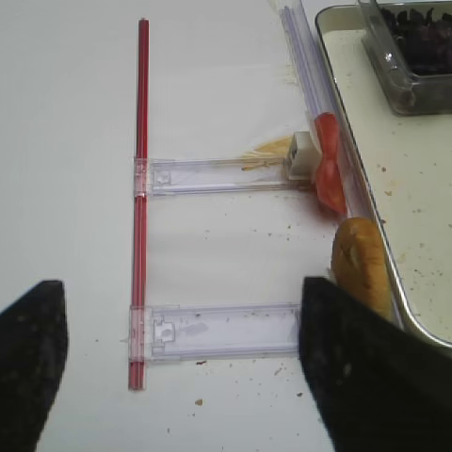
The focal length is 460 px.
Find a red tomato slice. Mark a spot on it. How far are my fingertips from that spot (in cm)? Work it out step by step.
Where the fingertips would meet: pixel (184, 310), depth ~ 12.1 cm
Red tomato slice: pixel (329, 187), depth ~ 35.8 cm
Ahead = object depth - fingertip depth = 35.8 - 12.1 = 23.7 cm
Right of the fingertips ~ 11.4 cm
Down from the fingertips ~ -4.1 cm
Total distance = sqrt(ahead**2 + right**2 + down**2) = sqrt(23.7**2 + 11.4**2 + (-4.1)**2) = 26.6 cm
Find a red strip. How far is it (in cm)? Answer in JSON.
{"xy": [138, 278], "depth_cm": 35.7}
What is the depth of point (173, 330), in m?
0.333
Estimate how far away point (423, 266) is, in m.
0.353
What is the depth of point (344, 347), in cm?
9.3
